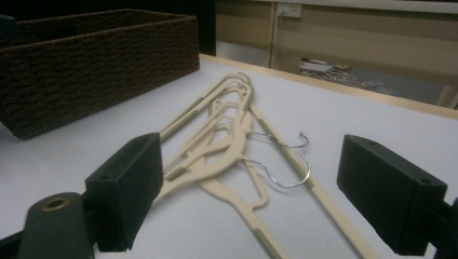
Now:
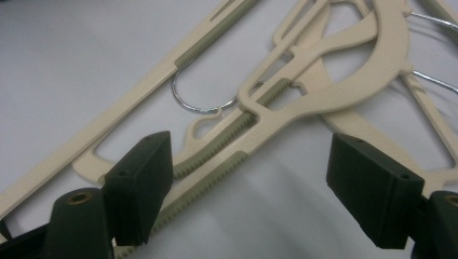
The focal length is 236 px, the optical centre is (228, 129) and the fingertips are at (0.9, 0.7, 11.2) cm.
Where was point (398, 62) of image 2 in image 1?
[236, 154]
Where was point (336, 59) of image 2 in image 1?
[212, 156]
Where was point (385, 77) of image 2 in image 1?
[229, 161]
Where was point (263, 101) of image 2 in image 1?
[166, 179]
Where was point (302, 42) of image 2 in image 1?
[195, 149]
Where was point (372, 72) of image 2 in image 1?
[225, 160]
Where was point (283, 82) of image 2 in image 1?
[179, 169]
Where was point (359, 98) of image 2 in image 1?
[215, 171]
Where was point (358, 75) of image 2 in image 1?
[217, 161]
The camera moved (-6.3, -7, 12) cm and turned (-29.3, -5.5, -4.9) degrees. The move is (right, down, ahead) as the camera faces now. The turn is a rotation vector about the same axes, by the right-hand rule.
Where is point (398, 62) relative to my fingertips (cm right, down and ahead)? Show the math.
Match in image 1: (236, 154)
Lens distortion: small
Corrected for the turn = (236, 154) rotated by (29.3, 5.5, 4.9) degrees = (264, 29)
Parallax in x = 264 - 398 = -134 px
Pixels from centre = 264 - 228 = 36 px
Depth = (focal length * move right - pixels from centre * move ahead) / parallax = (236 * (-6.3) - 36 * 12) / (-134) = (-1486.8 - 432) / (-134) = -1918.8 / (-134) = 14.3 cm
Right of the camera = (x - centre x) * depth / focal length = (398 - 228) * 14.3 / 236 = 10.3 cm
Down from the camera = (y - centre y) * depth / focal length = (62 - 129) * 14.3 / 236 = -4.1 cm
From the fingertips = (right, down, depth) - fingertips = (10.3, -4.1, 14.3) - (0.9, 0.7, 11.2) = (9.4, -4.8, 3.1) cm
Between the fingers? no
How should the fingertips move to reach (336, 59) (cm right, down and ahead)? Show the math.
Match in image 1: (212, 156)
Lens distortion: small
Corrected for the turn = (212, 156) rotated by (29.3, 5.5, 4.9) degrees = (238, 29)
Parallax in x = 238 - 336 = -98 px
Pixels from centre = 238 - 228 = 10 px
Depth = (focal length * move right - pixels from centre * move ahead) / parallax = (236 * (-6.3) - 10 * 12) / (-98) = (-1486.8 - 120) / (-98) = -1606.8 / (-98) = 16.4 cm
Right of the camera = (x - centre x) * depth / focal length = (336 - 228) * 16.4 / 236 = 7.5 cm
Down from the camera = (y - centre y) * depth / focal length = (59 - 129) * 16.4 / 236 = -4.9 cm
From the fingertips = (right, down, depth) - fingertips = (7.5, -4.9, 16.4) - (0.9, 0.7, 11.2) = (6.6, -5.6, 5.2) cm
Between the fingers? no
